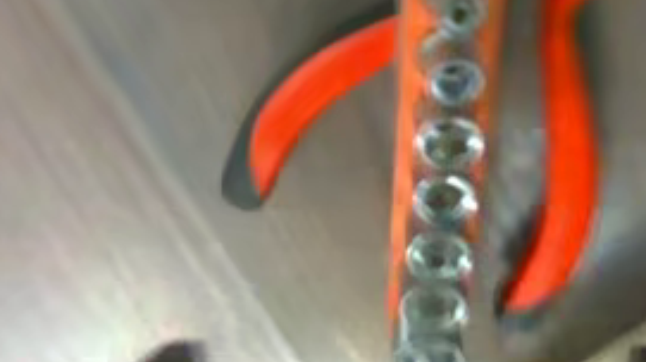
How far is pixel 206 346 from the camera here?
0.205m

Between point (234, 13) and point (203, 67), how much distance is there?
0.048 feet

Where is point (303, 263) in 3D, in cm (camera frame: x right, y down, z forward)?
(-0.4, 1.9, 19.1)

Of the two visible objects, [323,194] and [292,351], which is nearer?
[323,194]

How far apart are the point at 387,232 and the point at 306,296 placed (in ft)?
0.089

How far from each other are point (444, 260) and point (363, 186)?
0.088 ft

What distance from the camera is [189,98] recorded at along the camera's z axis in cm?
17.6

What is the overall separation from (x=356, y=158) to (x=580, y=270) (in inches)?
2.37

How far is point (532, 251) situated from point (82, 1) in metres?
0.114

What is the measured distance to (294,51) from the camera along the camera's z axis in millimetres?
168

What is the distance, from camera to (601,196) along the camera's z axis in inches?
6.82

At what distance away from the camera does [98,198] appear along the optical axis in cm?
19.0

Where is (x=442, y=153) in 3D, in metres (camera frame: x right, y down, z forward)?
(0.025, -0.006, 0.157)

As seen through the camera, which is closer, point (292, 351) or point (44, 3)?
point (44, 3)

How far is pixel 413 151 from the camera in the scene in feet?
0.520

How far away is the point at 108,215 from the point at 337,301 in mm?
58

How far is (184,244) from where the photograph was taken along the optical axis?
19.3cm

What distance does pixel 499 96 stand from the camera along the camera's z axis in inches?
6.53

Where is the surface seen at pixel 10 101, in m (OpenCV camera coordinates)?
(-0.070, -0.018, 0.181)

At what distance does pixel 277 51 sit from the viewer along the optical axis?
168 millimetres
